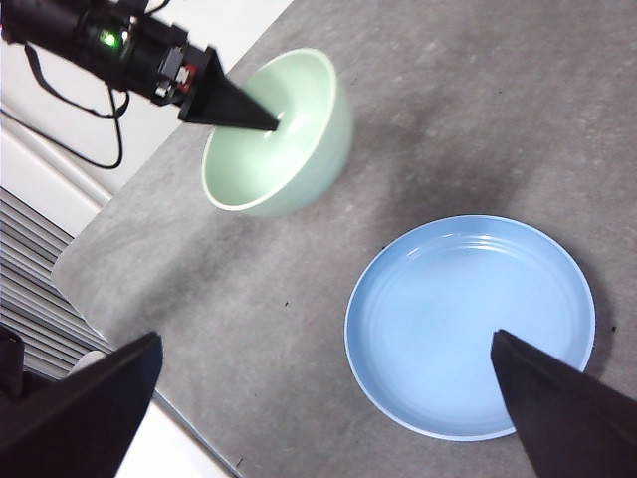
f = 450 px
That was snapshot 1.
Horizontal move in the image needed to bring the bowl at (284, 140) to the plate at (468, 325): right.
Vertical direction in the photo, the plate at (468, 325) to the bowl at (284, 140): up.
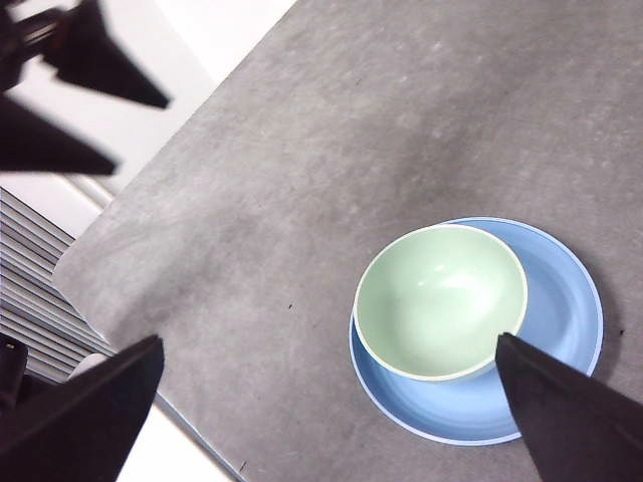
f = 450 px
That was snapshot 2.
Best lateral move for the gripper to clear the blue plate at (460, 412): left.
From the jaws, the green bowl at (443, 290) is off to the right as seen in the photo.
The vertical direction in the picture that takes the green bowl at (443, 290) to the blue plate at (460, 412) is down.
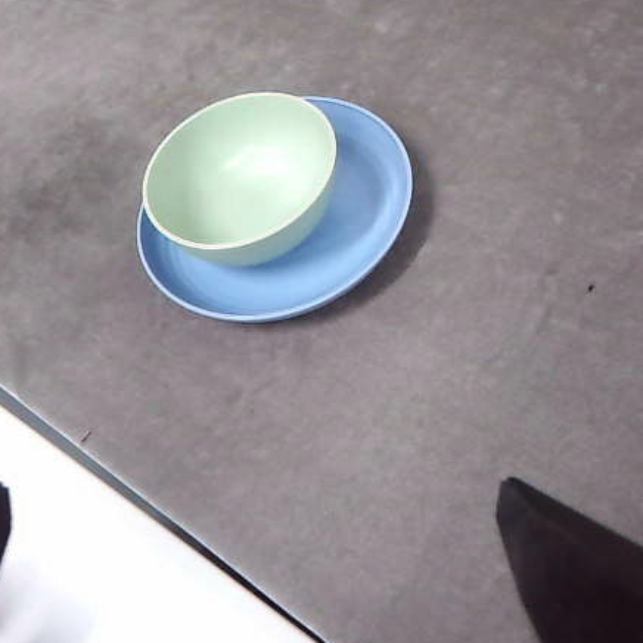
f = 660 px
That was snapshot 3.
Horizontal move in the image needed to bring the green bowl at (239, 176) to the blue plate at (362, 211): right.
